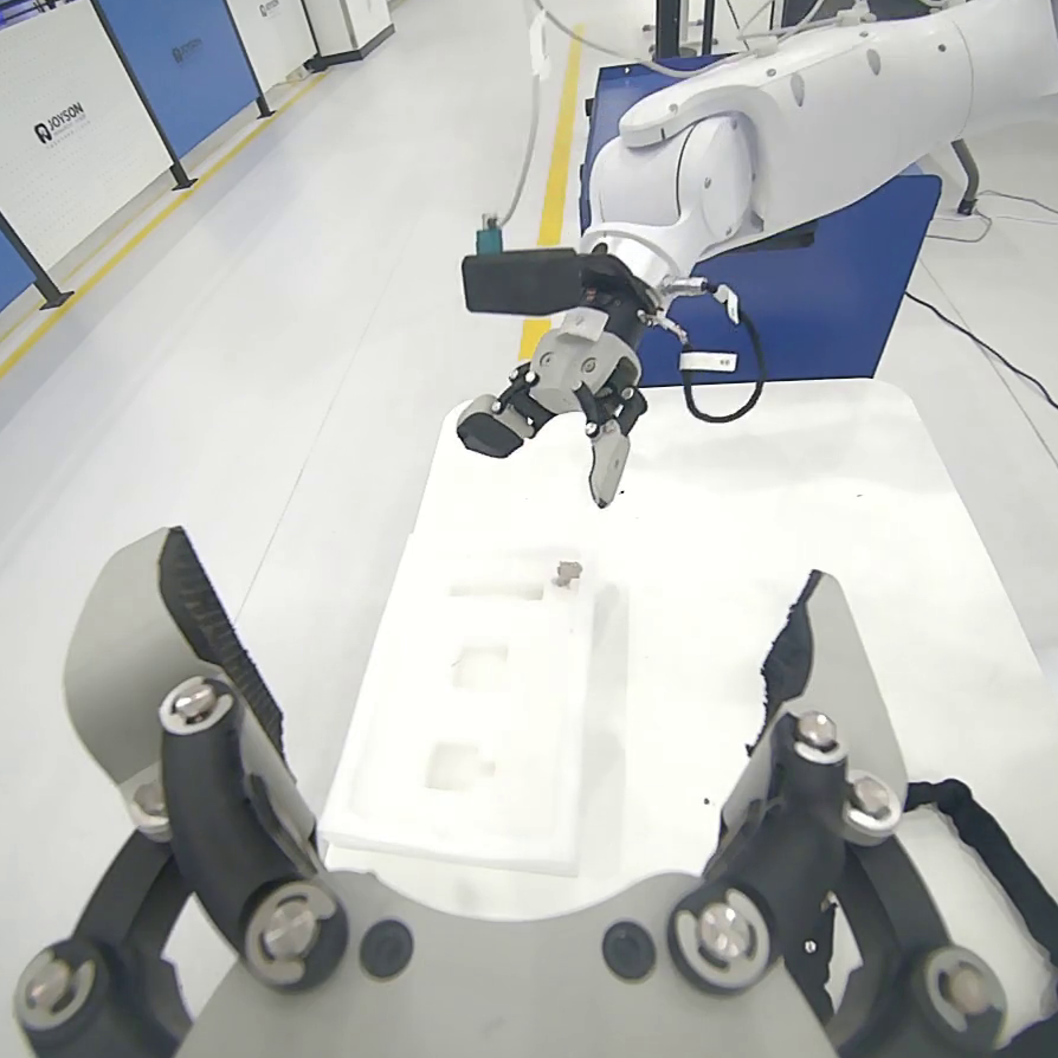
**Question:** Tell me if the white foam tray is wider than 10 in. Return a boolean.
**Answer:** false

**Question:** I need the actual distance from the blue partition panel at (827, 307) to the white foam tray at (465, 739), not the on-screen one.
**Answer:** 27.0 in

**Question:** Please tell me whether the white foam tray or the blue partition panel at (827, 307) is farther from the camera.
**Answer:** the blue partition panel

